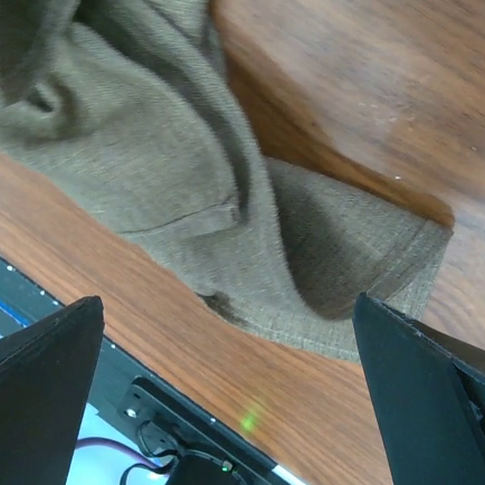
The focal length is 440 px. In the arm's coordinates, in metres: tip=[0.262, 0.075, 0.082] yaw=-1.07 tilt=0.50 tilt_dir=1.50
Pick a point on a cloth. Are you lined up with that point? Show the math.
Cloth: pixel (92, 76)
Spot straight below the gripper: (265, 249)
Gap right in the image ≈ -0.084 m
Gap up in the image ≈ 0.055 m
Image right, in the arm's axes = (cos(yaw), sin(yaw)) = (cos(-1.07), sin(-1.07)) = (0.480, -0.877)
Image up, in the arm's axes = (-sin(yaw), cos(yaw)) = (0.877, 0.480)
Move = gap right × image right + gap up × image up = -0.084 × (0.480, -0.877) + 0.055 × (0.877, 0.480) = (0.008, 0.100) m
Goal = tip + move = (0.262, 0.075) + (0.008, 0.100) = (0.270, 0.175) m
Length of the move = √(0.008² + 0.100²) = 0.100 m
Lined up (within 0.02 m)? 0.100 ≥ 0.02, so no
